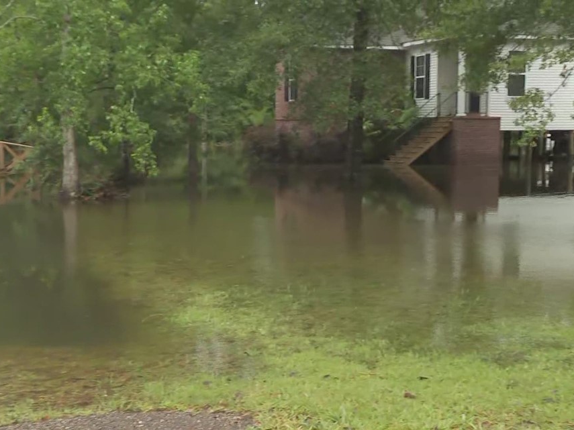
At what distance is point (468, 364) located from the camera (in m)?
5.94

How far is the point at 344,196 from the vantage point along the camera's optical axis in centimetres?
1871

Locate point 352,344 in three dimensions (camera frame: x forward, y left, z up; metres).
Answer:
(6.64, -0.56, -1.11)

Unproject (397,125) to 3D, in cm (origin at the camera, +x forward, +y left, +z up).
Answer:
(2733, -392, 318)

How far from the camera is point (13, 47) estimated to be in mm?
16082

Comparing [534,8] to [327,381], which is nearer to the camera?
[327,381]

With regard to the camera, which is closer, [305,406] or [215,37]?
[305,406]

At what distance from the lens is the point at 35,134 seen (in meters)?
18.5

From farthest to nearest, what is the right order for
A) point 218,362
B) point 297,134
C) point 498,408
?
1. point 297,134
2. point 218,362
3. point 498,408

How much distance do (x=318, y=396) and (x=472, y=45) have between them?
49.1 feet

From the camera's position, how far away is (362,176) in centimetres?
2395

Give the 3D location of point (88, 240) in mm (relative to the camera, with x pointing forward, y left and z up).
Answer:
(12493, 3207, -413)

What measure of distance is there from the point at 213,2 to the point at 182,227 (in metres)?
9.64

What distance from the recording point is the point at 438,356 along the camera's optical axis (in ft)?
20.4

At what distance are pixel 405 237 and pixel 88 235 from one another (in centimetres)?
527

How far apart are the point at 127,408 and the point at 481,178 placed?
1985 centimetres

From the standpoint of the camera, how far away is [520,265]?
10.2 metres

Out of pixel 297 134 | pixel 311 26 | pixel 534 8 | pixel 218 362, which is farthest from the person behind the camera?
pixel 297 134

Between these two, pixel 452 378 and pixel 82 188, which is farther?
pixel 82 188

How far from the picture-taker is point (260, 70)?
1983 centimetres

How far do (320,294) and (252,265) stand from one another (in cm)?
188

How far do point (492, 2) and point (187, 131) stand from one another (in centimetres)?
882

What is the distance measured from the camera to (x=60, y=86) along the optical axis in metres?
16.1
